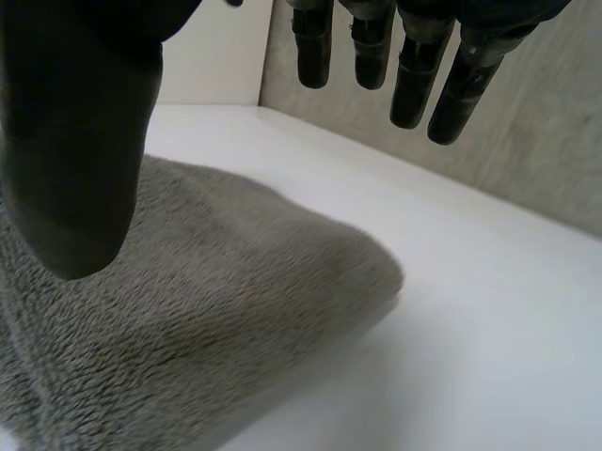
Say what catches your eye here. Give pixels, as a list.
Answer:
- towel (187, 320)

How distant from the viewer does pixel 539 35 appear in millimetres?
512
